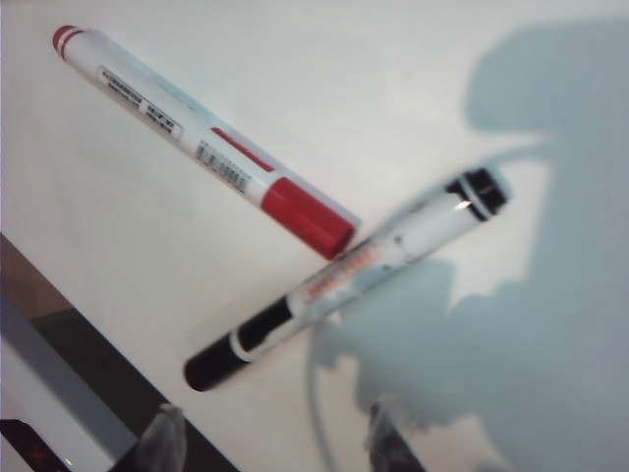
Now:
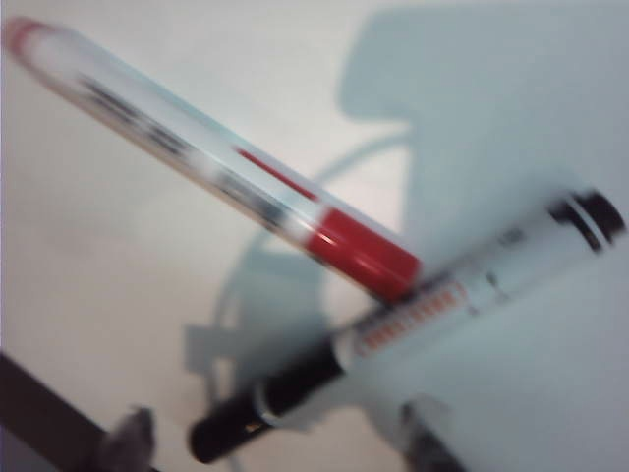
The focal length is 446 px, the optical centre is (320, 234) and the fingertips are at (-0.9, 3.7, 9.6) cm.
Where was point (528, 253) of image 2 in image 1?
[425, 218]
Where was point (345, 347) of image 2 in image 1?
[295, 297]
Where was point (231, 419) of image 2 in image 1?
[214, 354]
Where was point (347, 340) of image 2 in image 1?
[296, 292]
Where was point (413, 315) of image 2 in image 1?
[342, 270]
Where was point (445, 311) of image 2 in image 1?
[365, 267]
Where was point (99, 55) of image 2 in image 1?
[118, 54]
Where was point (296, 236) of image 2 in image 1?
[256, 200]
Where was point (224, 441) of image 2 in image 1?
[215, 374]
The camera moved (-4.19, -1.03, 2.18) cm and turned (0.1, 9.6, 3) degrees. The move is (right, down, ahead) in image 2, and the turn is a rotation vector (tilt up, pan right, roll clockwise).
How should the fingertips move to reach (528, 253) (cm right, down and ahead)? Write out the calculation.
In image 1: (425, 218)
Lens distortion: small
Without the rotation = (425, 218) rotated by (-0.1, -9.6, -3) degrees = (348, 216)
Parallax in x = 348 - 528 = -180 px
Pixels from centre = 348 - 320 = 28 px
Depth = (focal length * move right - pixels from centre * move ahead) / parallax = (446 * (-4.19) - 28 * 2.18) / (-180) = (-1868.74 - 61.04) / (-180) = -1929.78 / (-180) = 10.7 cm
Right of the camera = (x - centre x) * depth / focal length = (528 - 320) * 10.7 / 446 = 5.0 cm
Down from the camera = (y - centre y) * depth / focal length = (253 - 234) * 10.7 / 446 = 0.5 cm
Offset = (right, down, depth) - fingertips = (5.0, 0.5, 10.7) - (-0.9, 3.7, 9.6) = (5.9, -3.2, 1.1) cm
Between the fingers? no
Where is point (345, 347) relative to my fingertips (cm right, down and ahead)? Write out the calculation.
In image 1: (295, 297)
Lens distortion: small
Without the rotation = (295, 297) rotated by (-0.1, -9.6, -3) degrees = (222, 303)
Parallax in x = 222 - 345 = -123 px
Pixels from centre = 222 - 320 = -98 px
Depth = (focal length * move right - pixels from centre * move ahead) / parallax = (446 * (-4.19) - (-98) * 2.18) / (-123) = (-1868.74 - (-213.64)) / (-123) = -1655.1 / (-123) = 13.5 cm
Right of the camera = (x - centre x) * depth / focal length = (345 - 320) * 13.5 / 446 = 0.8 cm
Down from the camera = (y - centre y) * depth / focal length = (347 - 234) * 13.5 / 446 = 3.4 cm
Offset = (right, down, depth) - fingertips = (0.8, 3.4, 13.5) - (-0.9, 3.7, 9.6) = (1.7, -0.3, 3.9) cm
Between the fingers? no
